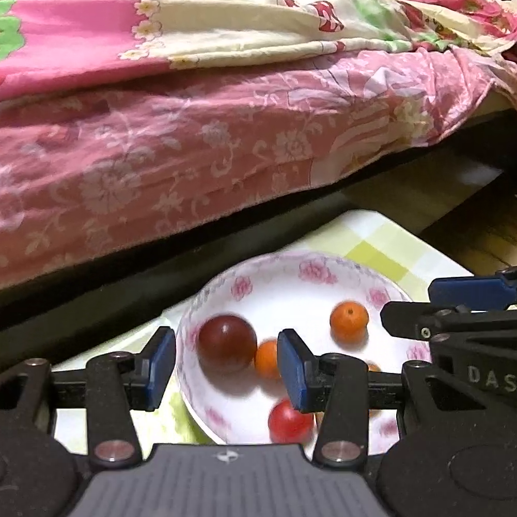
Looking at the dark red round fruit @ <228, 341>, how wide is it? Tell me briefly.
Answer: Somewhere near 4.0 cm.
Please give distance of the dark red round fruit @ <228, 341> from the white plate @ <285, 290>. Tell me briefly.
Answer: About 8.9 cm.
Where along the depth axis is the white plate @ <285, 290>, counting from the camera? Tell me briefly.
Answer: Close to 31.7 cm.
